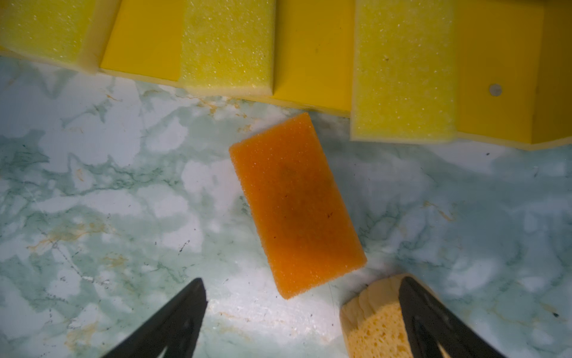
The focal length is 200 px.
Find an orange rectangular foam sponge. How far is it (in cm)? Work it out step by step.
Location: (304, 228)
Endpoints: (254, 222), (338, 189)
Apparent size = sqrt((338 - 254)^2 + (222 - 189)^2) = 90 px
Real size ≈ 6.8 cm
Depth = focal length * real size / apparent size = 200 * 6.8 / 90 = 15.1 cm
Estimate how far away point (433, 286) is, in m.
0.163
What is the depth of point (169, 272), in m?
0.174
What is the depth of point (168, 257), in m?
0.176
